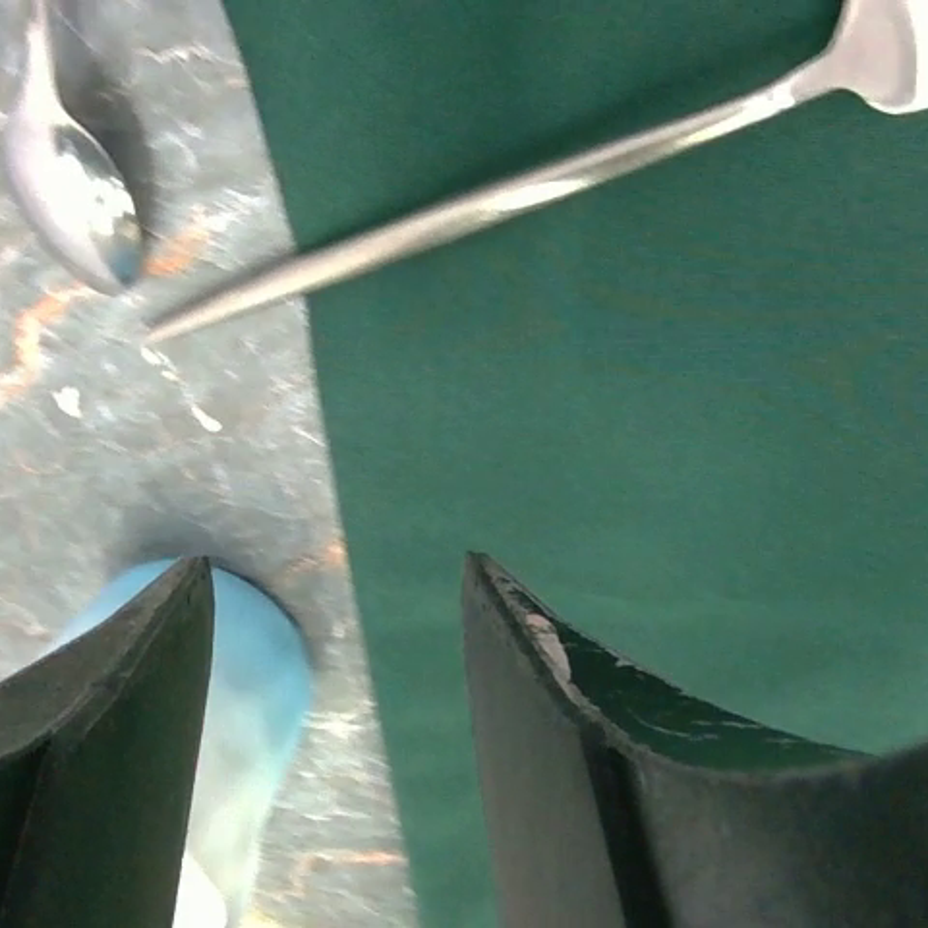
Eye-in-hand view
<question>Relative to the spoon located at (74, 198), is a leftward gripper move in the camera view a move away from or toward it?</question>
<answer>toward</answer>
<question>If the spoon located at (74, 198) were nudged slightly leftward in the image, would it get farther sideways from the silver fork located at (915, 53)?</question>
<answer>yes</answer>
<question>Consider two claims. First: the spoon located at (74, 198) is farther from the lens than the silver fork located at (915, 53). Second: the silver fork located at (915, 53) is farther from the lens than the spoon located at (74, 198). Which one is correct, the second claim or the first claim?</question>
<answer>the first claim</answer>
